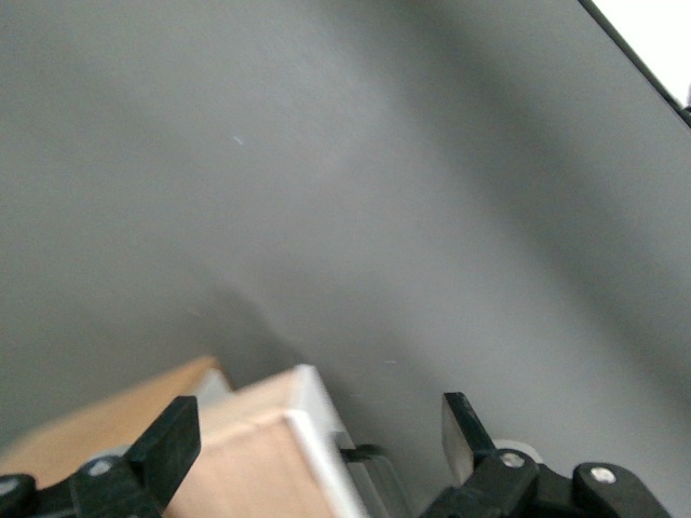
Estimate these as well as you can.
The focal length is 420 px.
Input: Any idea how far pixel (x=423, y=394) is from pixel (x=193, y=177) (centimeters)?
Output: 37.3 centimetres
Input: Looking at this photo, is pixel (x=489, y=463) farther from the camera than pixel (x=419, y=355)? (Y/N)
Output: N
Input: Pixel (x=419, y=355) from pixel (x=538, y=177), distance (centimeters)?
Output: 24.5 centimetres
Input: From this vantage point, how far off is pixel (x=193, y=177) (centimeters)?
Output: 46.8 centimetres
